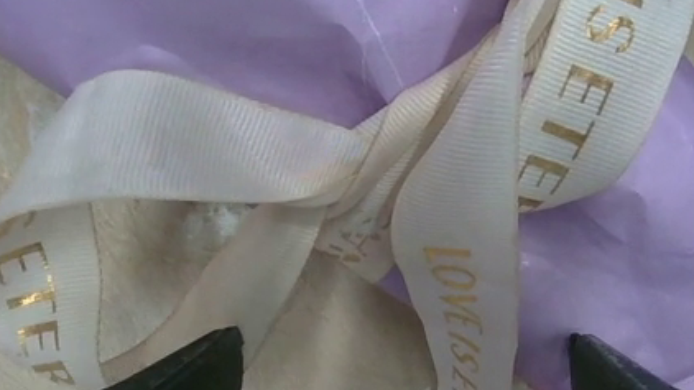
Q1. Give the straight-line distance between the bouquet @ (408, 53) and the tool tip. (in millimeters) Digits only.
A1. 66

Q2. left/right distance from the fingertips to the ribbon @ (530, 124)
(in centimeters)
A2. right by 2.4

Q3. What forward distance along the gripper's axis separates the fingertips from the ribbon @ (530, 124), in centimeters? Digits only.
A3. 0.8

